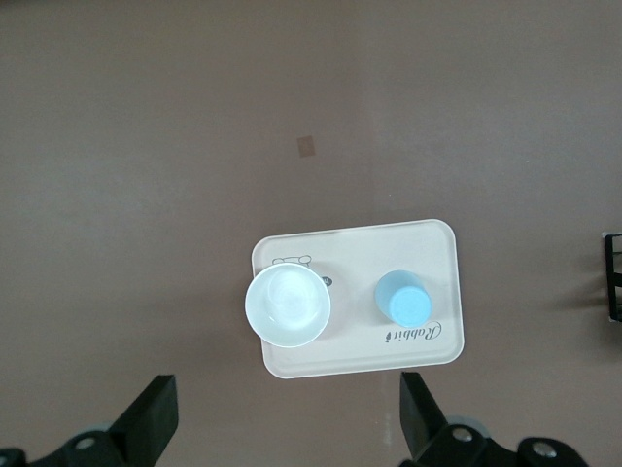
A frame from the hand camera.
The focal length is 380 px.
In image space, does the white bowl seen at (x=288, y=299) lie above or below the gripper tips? In the photo, the white bowl seen at (x=288, y=299) is above the gripper tips.
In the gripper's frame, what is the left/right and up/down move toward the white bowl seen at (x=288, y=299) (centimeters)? Shift 2.9 cm left and 6.4 cm down.
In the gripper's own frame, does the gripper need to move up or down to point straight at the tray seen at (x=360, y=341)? Shift down.
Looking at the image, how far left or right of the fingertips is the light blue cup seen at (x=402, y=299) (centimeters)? Around 12.4 cm right.
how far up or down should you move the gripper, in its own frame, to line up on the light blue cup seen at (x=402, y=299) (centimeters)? It's 4.5 cm down.
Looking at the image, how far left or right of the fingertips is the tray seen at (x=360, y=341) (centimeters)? Around 8.0 cm right.
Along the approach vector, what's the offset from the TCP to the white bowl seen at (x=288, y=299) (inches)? That'd be 15.5 in.
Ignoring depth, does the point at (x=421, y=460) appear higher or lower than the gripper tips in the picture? In the picture, the point at (x=421, y=460) appears lower than the gripper tips.
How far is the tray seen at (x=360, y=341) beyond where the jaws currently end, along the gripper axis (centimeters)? Roughly 40.0 cm.
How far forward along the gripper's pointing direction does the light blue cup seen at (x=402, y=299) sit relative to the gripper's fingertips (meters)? About 0.319 m.
